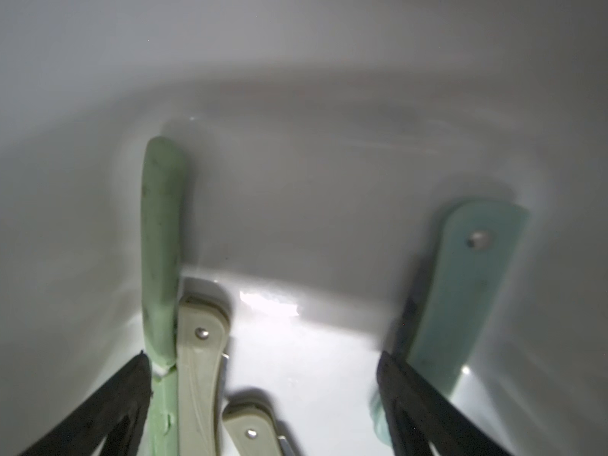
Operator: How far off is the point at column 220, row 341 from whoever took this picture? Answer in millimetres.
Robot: 102 mm.
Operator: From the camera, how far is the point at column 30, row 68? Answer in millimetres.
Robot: 77 mm.
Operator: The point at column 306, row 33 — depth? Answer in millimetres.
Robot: 76 mm.
